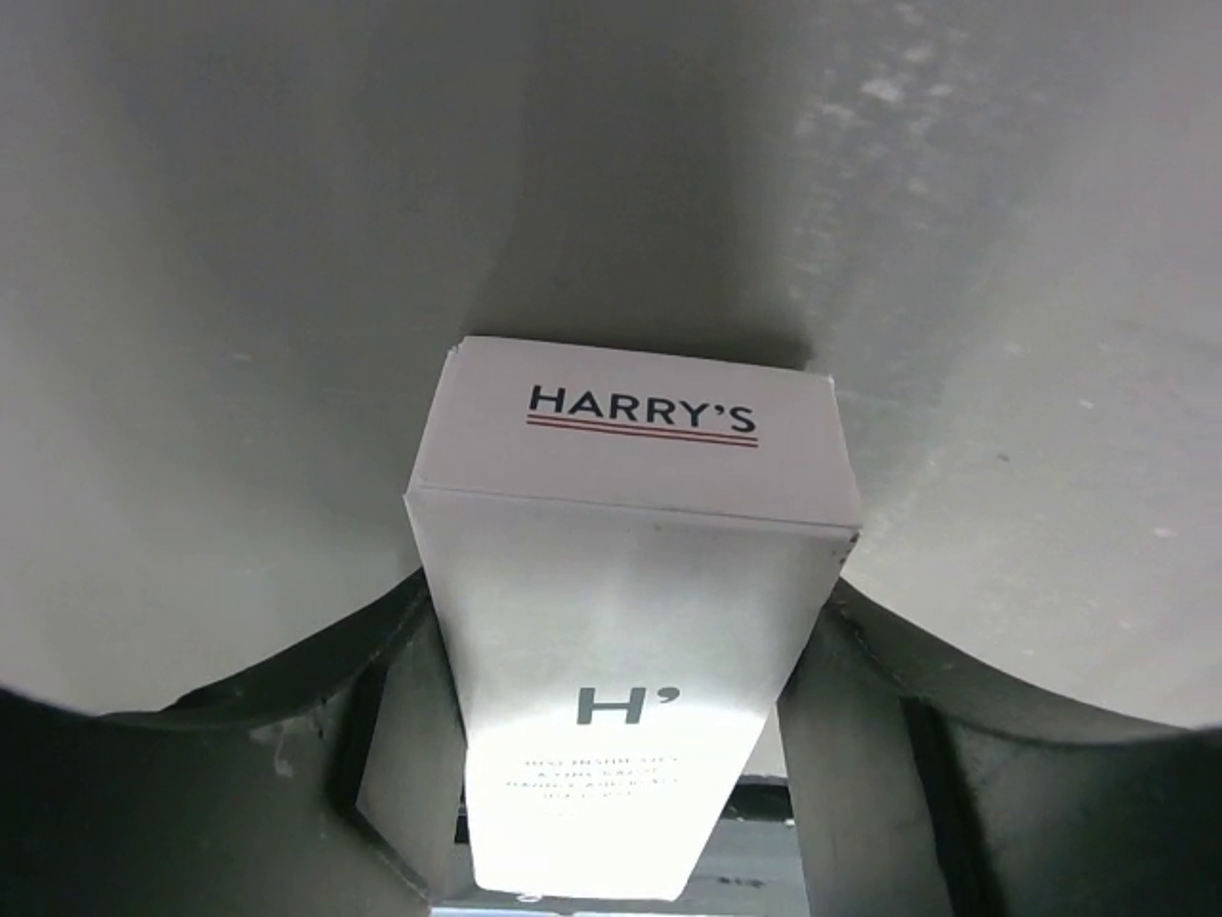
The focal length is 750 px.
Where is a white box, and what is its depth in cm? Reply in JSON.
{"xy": [638, 520], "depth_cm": 9.0}
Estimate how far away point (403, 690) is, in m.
0.091
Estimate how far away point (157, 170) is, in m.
0.091
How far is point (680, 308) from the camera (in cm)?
11.0
